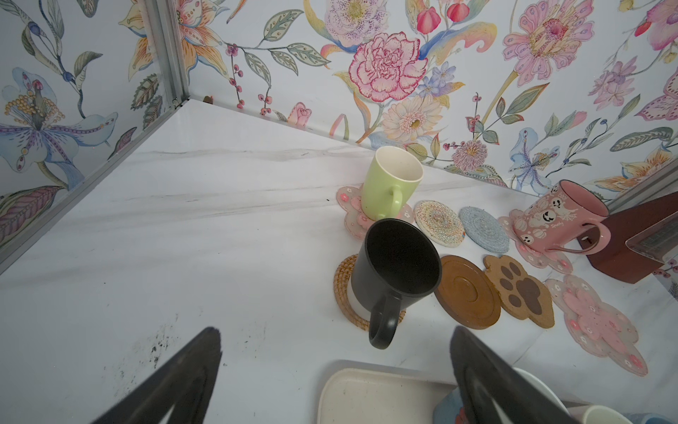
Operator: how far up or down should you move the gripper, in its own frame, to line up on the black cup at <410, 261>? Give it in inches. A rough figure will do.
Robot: The up/down offset of the black cup at <410, 261> from the tool axis, in the tool frame, is 4 inches down.
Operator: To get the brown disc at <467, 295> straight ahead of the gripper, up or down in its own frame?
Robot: For pointing at the brown disc at <467, 295>, the required vertical shift in the gripper's frame is down.
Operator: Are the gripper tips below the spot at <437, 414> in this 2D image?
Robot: No.
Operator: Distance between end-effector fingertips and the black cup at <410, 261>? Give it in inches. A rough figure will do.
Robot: From the fingertips, the distance to the black cup at <410, 261> comes to 9 inches.
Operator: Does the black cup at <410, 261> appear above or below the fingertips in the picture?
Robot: The black cup at <410, 261> appears above the fingertips in the picture.
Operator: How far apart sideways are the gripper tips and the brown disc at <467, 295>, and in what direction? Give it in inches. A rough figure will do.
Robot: The left-right offset of the brown disc at <467, 295> with respect to the end effector is 8 inches to the right.
